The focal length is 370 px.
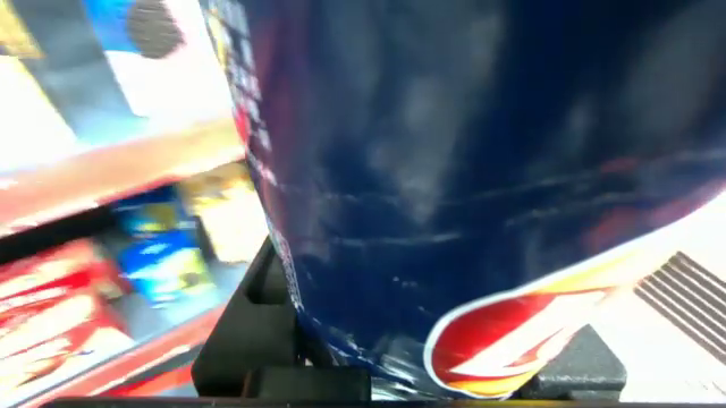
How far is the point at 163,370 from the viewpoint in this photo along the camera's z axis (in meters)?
0.632

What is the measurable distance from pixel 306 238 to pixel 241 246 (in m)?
0.582

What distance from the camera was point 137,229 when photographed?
2.037 feet

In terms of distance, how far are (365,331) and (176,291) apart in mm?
630

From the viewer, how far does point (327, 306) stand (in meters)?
0.062

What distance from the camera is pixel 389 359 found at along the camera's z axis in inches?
2.61

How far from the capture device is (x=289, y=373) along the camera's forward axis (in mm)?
67

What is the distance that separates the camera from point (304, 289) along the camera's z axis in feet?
0.207

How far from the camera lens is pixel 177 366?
25.32 inches

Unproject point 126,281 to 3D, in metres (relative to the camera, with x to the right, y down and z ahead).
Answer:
(-0.404, 0.135, 0.636)

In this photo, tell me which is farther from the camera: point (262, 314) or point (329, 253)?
point (262, 314)

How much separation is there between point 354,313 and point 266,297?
34mm

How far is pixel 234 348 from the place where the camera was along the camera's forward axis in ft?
0.242

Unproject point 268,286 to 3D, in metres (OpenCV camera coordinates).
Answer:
(-0.022, 0.020, 0.089)

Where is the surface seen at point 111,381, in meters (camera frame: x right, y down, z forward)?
(-0.392, 0.281, 0.579)

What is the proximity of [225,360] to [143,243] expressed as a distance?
58.1 cm

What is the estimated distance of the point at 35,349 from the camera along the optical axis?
502 millimetres
